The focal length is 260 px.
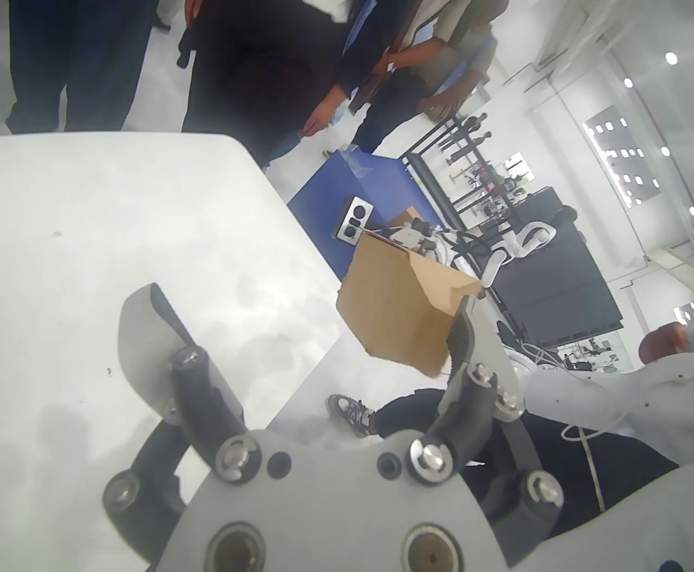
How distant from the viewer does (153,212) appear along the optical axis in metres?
0.452

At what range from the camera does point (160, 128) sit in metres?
1.340

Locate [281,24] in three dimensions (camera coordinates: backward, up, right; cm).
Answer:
(-61.5, 66.1, -14.1)

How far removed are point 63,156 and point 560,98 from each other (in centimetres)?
738.6

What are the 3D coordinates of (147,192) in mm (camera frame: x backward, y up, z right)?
(-459, 171, -347)

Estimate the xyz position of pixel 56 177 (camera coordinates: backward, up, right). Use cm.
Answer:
(-36.2, 16.4, -43.0)

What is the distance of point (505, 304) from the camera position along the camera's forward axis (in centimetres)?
417.5

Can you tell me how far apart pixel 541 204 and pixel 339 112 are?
3.493 meters

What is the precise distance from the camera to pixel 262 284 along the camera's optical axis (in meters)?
0.546

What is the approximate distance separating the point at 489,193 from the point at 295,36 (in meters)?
4.564

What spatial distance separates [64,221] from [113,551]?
1.391ft

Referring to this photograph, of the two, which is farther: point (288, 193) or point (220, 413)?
point (288, 193)

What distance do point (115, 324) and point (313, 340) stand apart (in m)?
0.349

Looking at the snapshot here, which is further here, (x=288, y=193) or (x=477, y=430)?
(x=288, y=193)

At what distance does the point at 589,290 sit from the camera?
3514mm

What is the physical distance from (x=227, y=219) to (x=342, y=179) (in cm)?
36.9

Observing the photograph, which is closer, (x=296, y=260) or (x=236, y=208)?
(x=236, y=208)

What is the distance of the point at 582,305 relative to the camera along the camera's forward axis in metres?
3.629

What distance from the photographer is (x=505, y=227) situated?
2.855 m

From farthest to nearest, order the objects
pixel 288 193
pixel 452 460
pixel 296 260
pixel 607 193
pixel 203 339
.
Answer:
pixel 607 193 > pixel 288 193 > pixel 296 260 > pixel 203 339 > pixel 452 460

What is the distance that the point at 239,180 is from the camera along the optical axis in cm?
63.6

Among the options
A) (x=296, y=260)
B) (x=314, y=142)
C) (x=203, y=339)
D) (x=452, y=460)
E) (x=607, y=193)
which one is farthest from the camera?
(x=607, y=193)

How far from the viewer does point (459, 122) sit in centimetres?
153.8
